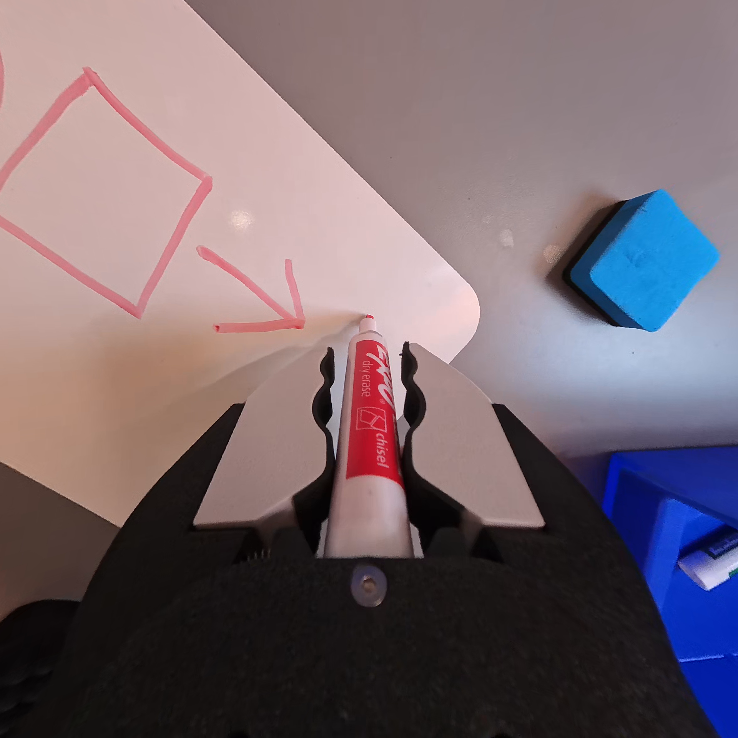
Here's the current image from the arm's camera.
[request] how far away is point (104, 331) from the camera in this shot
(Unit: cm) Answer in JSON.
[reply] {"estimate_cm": 15.3}
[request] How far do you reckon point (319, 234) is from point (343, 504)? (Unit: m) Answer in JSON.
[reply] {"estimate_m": 0.128}
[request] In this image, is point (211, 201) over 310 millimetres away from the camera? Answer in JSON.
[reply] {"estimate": false}
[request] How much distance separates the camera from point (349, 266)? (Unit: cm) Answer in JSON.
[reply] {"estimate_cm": 15.6}
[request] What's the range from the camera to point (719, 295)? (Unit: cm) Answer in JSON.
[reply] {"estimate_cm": 17.6}
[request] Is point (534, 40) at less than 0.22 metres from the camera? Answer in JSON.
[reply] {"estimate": true}
